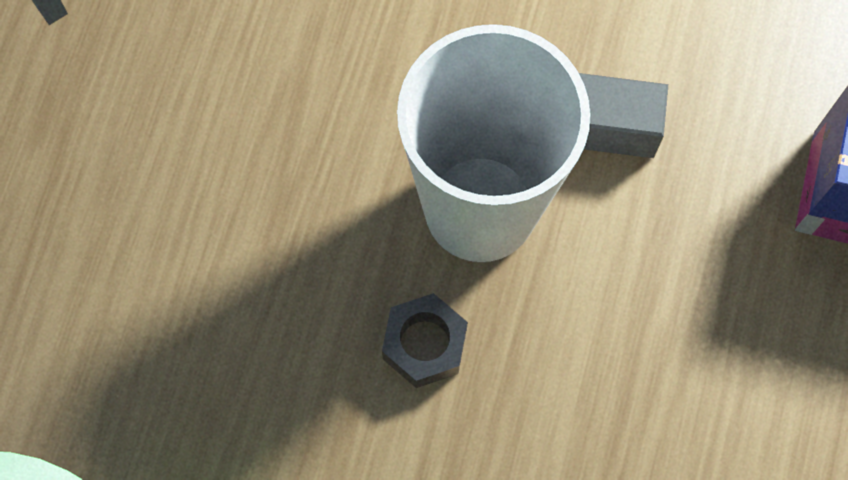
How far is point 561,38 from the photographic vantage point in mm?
653

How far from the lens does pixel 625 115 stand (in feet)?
2.008

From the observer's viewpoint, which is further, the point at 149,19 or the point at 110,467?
the point at 149,19

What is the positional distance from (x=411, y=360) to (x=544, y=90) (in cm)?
12.3

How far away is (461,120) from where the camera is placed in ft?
1.951

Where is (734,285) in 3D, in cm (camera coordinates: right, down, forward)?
(13.1, 1.9, 62.1)

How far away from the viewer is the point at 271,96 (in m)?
0.645

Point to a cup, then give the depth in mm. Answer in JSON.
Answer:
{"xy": [490, 135], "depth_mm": 611}

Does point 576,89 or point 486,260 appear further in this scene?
point 486,260

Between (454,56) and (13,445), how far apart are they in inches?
9.49

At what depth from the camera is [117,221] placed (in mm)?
628

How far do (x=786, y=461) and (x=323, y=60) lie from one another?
10.28 inches

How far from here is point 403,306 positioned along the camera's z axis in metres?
0.600

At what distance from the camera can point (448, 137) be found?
23.71 inches

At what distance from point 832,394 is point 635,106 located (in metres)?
0.144

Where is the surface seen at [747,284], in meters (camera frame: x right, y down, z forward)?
(0.137, 0.019, 0.621)

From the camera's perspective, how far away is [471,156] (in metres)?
0.629

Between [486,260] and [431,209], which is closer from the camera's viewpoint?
[431,209]
